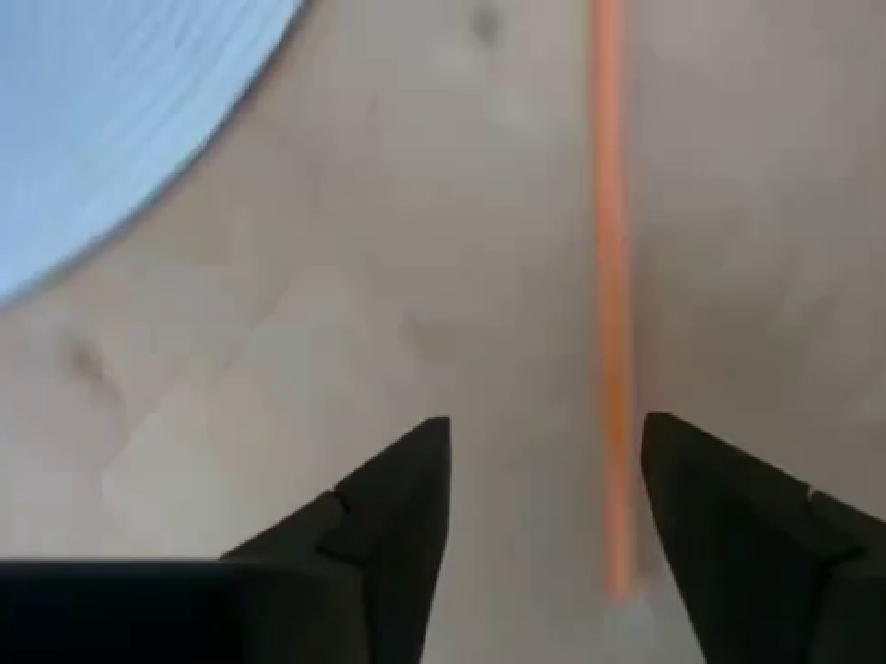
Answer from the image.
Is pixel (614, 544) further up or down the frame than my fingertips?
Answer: In the frame, pixel (614, 544) appears further down.
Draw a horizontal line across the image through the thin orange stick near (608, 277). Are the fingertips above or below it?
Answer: In the image, the fingertips are below the thin orange stick near (608, 277).
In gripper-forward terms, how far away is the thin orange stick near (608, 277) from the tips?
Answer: Still 2.0 cm.
